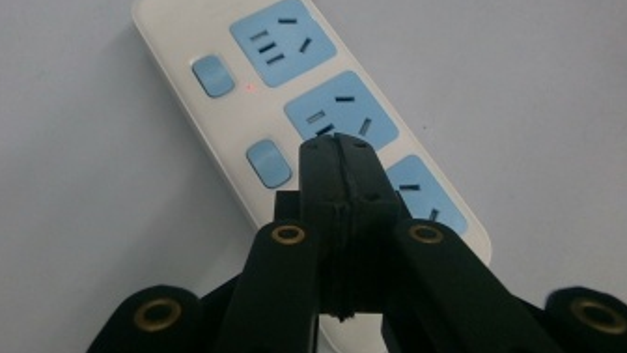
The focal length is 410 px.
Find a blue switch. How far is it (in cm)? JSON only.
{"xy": [269, 163], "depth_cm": 15.0}
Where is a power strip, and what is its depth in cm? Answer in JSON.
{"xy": [271, 83], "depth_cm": 15.9}
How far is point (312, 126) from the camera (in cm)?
15.5
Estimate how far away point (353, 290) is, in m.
0.081
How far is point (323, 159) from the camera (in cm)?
9.5
